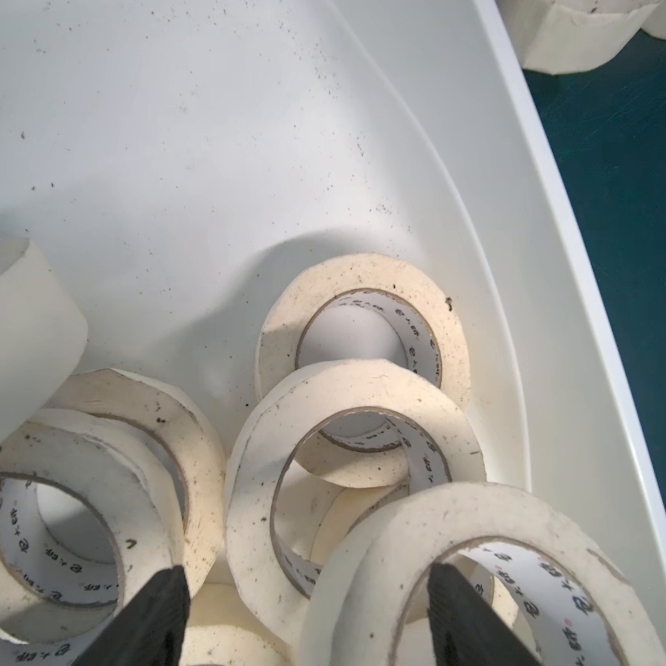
Input: From this camera angle, which side of the masking tape roll near (329, 389) should you search to find the art tape near (152, 405): right or left?
(a) left
(b) right
Output: a
Input: Picture this frame reflected across its vertical center line. On which side of the art tape near (152, 405), right or left, does the masking tape roll near (329, 389) land?
(a) left
(b) right
Output: a
